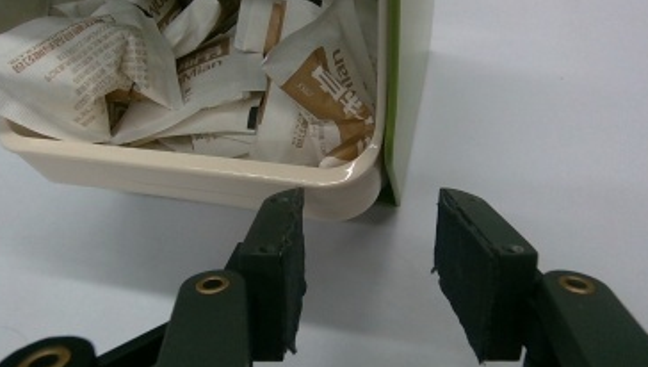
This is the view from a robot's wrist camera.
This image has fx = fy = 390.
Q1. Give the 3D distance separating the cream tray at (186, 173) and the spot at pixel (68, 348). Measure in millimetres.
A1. The segment joining the cream tray at (186, 173) and the spot at pixel (68, 348) has a length of 69 mm.

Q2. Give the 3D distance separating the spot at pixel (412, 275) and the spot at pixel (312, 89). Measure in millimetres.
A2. The segment joining the spot at pixel (412, 275) and the spot at pixel (312, 89) has a length of 79 mm.

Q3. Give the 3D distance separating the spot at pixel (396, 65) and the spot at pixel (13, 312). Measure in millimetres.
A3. The segment joining the spot at pixel (396, 65) and the spot at pixel (13, 312) has a length of 184 mm.

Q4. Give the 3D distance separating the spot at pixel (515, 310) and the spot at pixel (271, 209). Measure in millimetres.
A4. The segment joining the spot at pixel (515, 310) and the spot at pixel (271, 209) has a length of 53 mm.

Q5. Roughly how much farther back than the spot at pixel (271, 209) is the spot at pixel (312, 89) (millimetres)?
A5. With the spot at pixel (271, 209) set to zero depth, the spot at pixel (312, 89) sits at 37 mm.

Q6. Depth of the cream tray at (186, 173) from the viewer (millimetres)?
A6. The picture puts the cream tray at (186, 173) at a depth of 120 mm.

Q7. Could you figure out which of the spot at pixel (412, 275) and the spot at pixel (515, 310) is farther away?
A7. Measured from the camera, the farther of the spot at pixel (412, 275) and the spot at pixel (515, 310) is the spot at pixel (412, 275).

